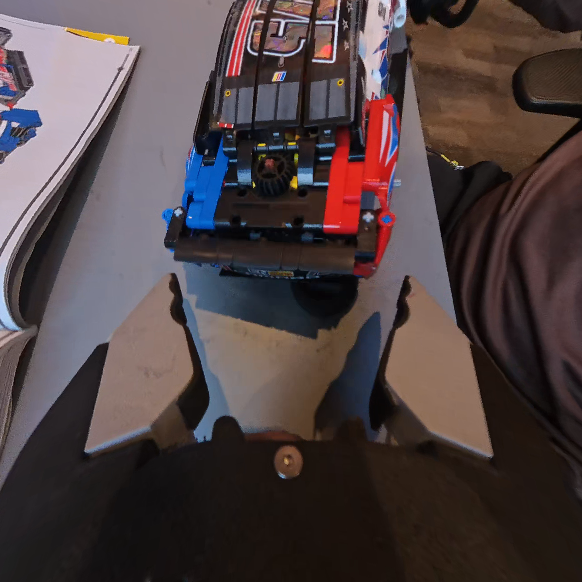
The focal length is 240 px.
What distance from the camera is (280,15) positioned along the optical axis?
121 mm

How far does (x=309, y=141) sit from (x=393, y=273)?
0.404ft

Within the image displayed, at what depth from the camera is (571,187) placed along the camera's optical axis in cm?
20.3

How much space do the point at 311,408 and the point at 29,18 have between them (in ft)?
1.307

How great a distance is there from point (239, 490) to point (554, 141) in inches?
76.91

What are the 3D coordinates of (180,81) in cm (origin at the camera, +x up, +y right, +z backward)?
(18.5, -9.7, -21.5)

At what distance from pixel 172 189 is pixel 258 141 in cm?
10.4

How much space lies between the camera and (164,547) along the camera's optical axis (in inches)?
1.56

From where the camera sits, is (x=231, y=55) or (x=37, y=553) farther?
(x=231, y=55)

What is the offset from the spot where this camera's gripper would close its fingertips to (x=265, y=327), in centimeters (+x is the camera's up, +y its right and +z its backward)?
(-4.0, -1.8, -1.8)

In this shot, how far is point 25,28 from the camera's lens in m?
0.206

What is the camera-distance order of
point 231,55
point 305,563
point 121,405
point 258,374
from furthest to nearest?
1. point 258,374
2. point 231,55
3. point 121,405
4. point 305,563

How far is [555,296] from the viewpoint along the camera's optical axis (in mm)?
196

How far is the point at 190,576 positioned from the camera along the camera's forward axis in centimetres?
3.7

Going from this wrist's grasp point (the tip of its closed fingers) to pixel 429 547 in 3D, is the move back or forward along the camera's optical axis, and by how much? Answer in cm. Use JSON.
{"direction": "back", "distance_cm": 11.3}

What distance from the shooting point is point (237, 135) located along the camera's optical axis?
0.384 ft

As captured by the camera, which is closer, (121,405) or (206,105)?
(121,405)

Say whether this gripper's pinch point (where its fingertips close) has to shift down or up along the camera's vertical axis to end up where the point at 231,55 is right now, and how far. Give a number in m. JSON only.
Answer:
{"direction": "up", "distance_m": 0.101}

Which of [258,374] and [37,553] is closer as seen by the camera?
[37,553]

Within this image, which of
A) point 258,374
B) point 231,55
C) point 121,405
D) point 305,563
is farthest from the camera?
point 258,374

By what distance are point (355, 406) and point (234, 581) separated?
0.464ft

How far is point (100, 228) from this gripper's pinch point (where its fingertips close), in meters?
0.139

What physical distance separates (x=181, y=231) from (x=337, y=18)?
126 millimetres

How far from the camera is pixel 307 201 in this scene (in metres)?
0.111

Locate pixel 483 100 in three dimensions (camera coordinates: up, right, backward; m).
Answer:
(0.990, 0.997, -1.268)

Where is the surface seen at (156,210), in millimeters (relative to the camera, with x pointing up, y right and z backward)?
(60, -100, -182)

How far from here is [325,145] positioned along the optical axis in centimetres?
11.1
